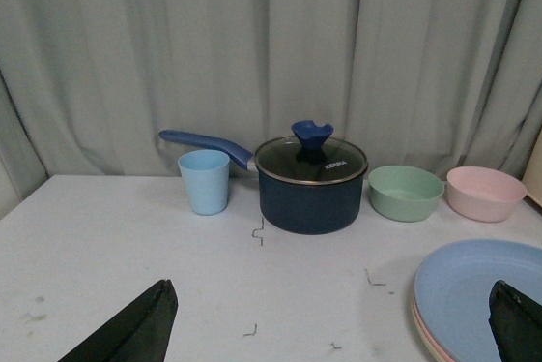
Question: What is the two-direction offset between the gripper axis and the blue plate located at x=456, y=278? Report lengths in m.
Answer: Right: 0.193 m; down: 0.242 m.

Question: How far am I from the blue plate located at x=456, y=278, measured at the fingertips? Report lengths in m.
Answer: 0.416 m.

